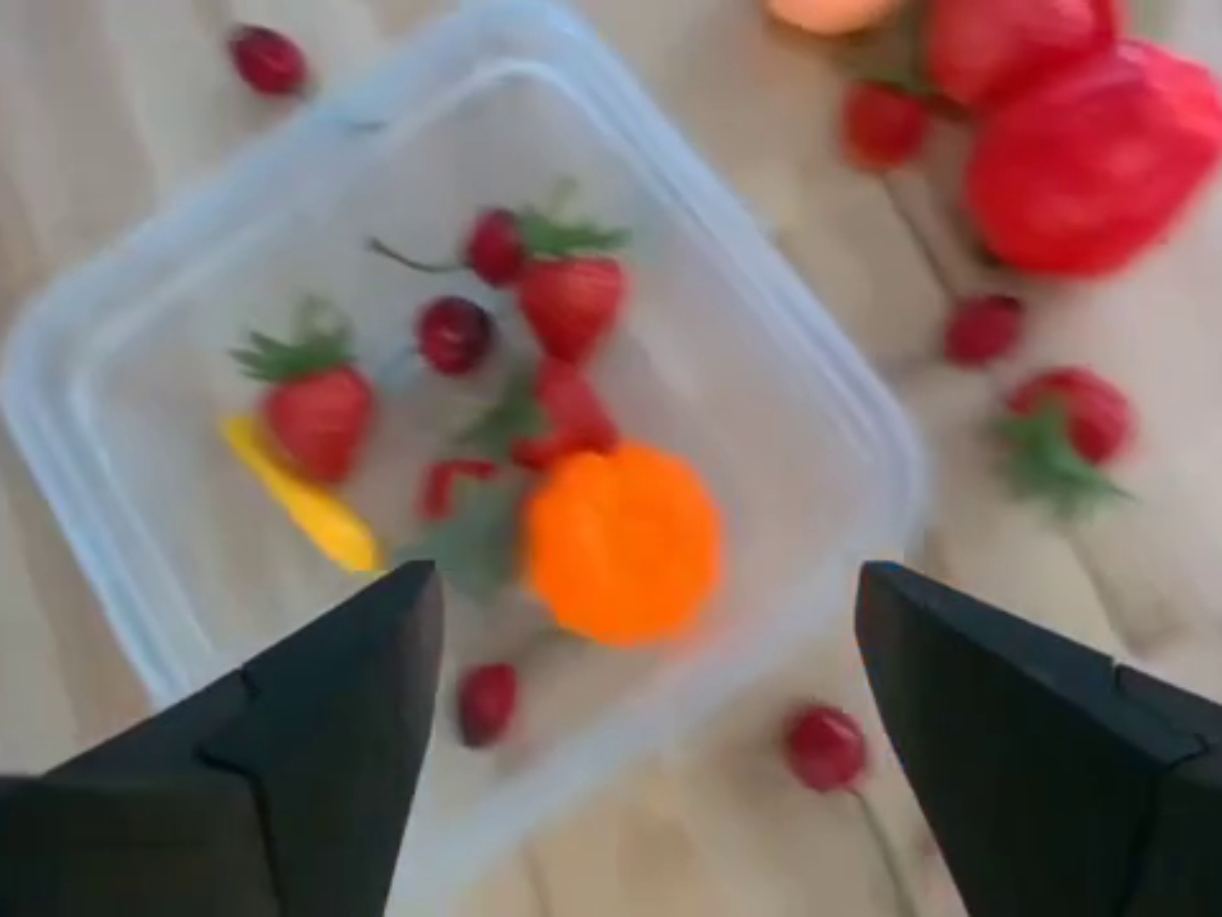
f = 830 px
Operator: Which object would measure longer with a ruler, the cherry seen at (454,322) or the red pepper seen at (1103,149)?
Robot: red pepper
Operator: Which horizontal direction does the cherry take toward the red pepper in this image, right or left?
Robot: right
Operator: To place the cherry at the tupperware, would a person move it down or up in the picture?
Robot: up
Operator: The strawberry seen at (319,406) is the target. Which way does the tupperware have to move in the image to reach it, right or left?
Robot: left
